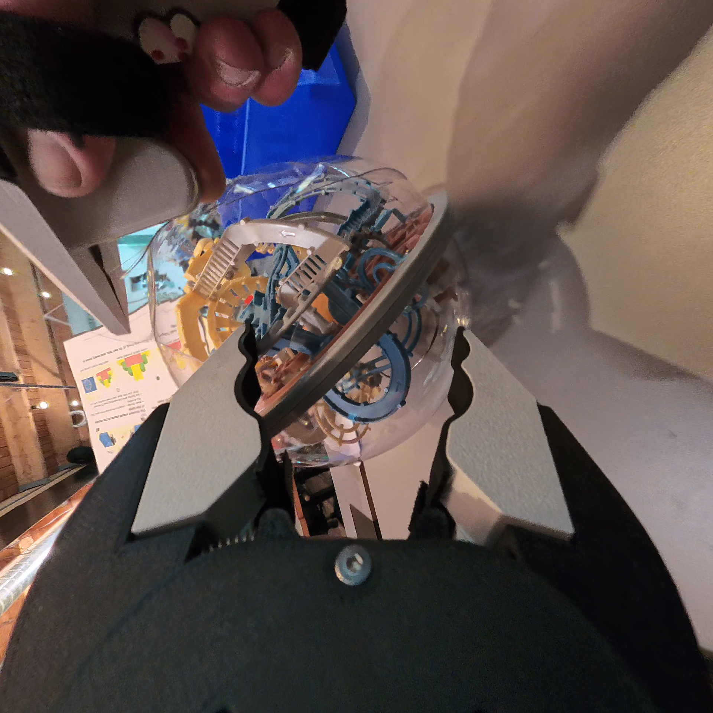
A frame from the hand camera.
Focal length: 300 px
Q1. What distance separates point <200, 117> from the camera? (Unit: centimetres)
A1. 11.4cm

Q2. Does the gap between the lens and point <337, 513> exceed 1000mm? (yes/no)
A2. yes

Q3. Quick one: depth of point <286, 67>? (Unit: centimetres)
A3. 10.5cm

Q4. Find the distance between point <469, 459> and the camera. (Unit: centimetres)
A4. 7.1cm

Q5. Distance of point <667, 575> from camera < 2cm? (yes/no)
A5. no

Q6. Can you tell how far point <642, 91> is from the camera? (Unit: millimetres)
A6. 123mm

